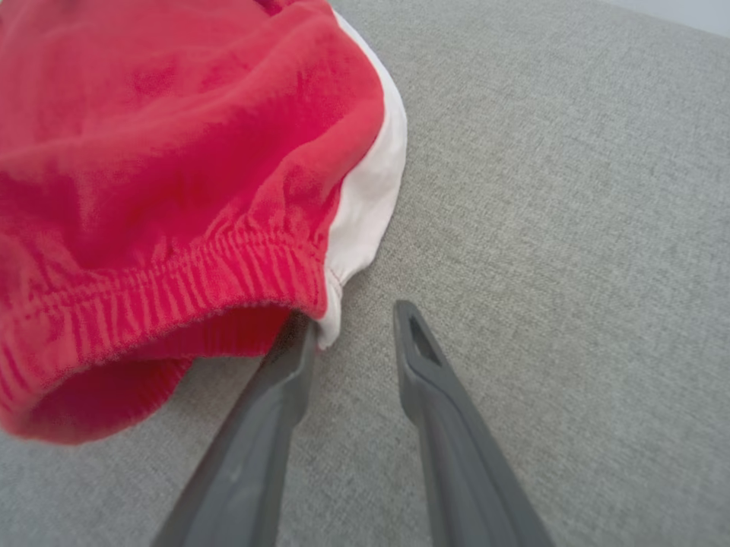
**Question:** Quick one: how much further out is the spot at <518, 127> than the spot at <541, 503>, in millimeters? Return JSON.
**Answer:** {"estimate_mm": 61}

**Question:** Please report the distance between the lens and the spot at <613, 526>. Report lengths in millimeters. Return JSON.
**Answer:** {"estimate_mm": 87}

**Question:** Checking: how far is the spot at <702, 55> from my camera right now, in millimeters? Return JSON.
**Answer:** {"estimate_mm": 178}

